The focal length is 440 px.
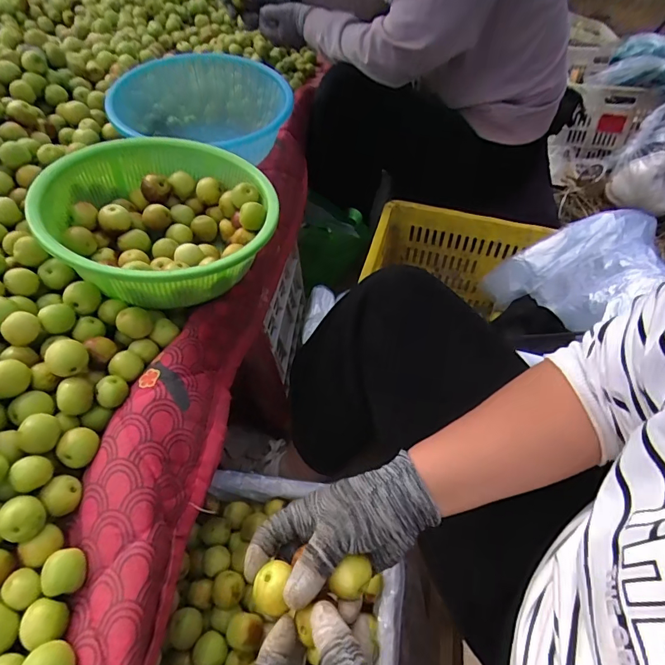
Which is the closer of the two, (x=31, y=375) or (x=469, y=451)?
(x=469, y=451)

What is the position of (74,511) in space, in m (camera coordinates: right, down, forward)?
(-0.229, 0.158, 0.393)

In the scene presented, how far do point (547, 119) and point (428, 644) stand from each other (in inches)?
37.32

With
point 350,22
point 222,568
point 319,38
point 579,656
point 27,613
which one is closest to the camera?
point 579,656

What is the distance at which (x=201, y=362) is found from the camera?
19.37 inches

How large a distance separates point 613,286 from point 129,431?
78.5cm

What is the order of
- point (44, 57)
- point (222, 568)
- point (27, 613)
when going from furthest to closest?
point (44, 57), point (222, 568), point (27, 613)

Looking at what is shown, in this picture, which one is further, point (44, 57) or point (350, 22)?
point (350, 22)

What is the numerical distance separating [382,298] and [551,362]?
0.215 m

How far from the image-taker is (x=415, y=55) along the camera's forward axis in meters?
0.831

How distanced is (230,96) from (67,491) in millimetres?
843

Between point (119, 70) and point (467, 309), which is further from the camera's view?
point (119, 70)

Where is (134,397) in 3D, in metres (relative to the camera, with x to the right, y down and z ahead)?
(-0.193, 0.064, 0.434)

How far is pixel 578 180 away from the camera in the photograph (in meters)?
1.343

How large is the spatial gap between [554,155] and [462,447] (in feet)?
4.034

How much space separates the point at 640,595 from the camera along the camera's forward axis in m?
0.199

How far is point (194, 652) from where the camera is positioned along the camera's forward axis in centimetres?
46.6

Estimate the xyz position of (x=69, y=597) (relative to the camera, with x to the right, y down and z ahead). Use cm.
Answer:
(-21.3, 21.5, 35.9)

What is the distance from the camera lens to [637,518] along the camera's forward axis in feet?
0.724

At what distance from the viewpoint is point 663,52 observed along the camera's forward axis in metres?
1.097

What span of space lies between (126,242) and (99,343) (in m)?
0.161

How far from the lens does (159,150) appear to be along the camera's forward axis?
0.635m

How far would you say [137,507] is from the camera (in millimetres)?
379
